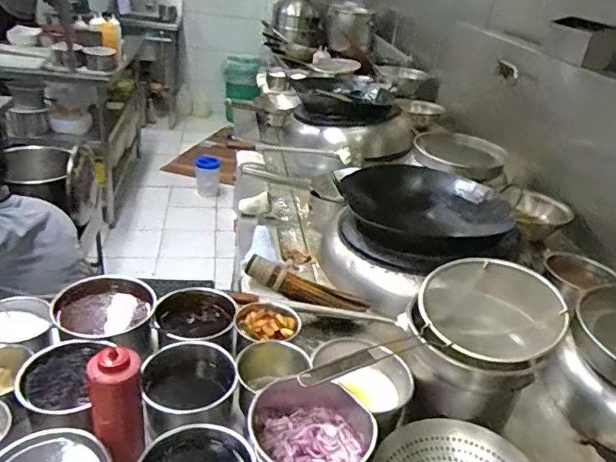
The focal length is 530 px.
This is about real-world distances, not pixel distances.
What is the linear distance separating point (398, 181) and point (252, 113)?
1.114m

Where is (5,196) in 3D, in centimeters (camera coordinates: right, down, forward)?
(-80.0, -9.3, 139.5)

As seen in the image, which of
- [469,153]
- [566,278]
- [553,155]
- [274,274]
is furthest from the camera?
[553,155]

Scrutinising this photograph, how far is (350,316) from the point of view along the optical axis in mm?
1140

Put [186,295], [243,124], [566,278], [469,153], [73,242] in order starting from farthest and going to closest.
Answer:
[243,124]
[469,153]
[73,242]
[566,278]
[186,295]

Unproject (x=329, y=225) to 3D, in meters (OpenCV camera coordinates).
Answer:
(0.062, -0.017, 1.537)

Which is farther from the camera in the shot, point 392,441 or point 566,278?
point 566,278

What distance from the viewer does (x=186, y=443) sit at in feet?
2.453

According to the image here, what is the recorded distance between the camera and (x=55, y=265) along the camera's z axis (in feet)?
4.842

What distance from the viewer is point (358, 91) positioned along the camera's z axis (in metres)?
2.373

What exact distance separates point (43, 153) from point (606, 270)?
7.184ft

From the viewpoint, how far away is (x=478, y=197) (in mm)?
1476

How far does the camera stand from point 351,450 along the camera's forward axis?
0.771 metres

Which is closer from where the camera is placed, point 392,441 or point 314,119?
point 392,441

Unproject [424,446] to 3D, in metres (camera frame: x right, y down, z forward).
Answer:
(0.189, 0.347, 0.852)

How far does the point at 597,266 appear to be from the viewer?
1324 millimetres

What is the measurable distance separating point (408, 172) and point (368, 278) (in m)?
0.390

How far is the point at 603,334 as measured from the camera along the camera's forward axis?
44.00 inches

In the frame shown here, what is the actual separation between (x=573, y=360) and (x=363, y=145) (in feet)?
4.149

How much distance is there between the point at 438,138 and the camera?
1965 millimetres

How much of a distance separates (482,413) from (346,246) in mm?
587

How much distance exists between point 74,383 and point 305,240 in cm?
86.1

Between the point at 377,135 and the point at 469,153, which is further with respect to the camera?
the point at 377,135
